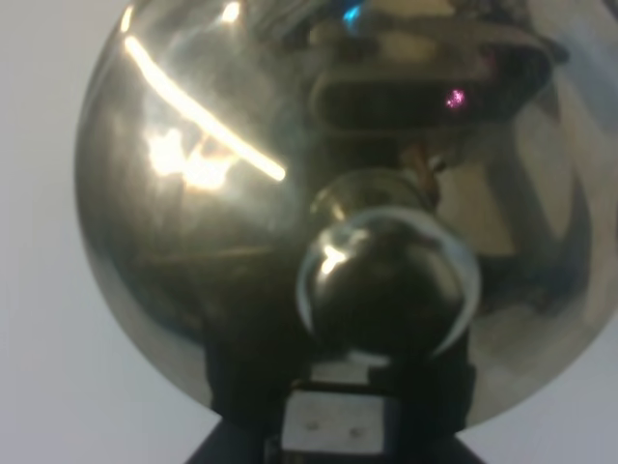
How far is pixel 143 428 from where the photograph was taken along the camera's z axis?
0.295 metres

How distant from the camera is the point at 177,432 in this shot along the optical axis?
0.293 metres
